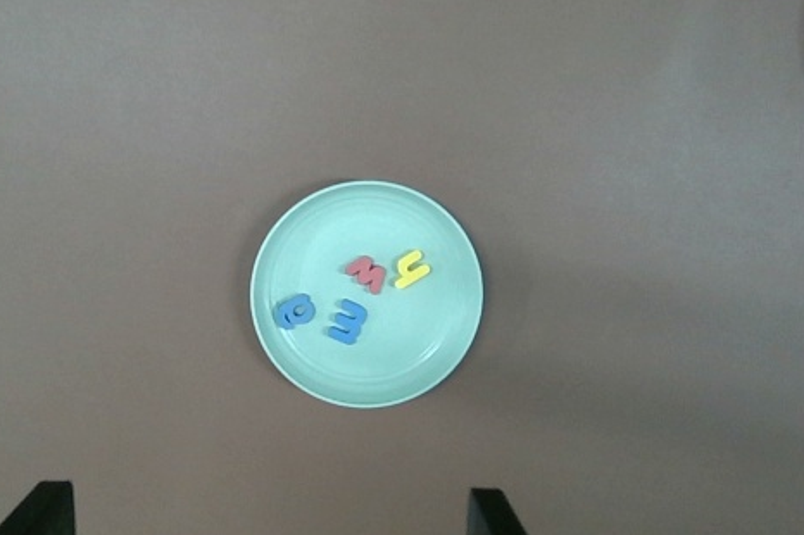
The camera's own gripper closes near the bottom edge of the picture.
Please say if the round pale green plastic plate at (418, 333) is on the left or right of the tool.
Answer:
right
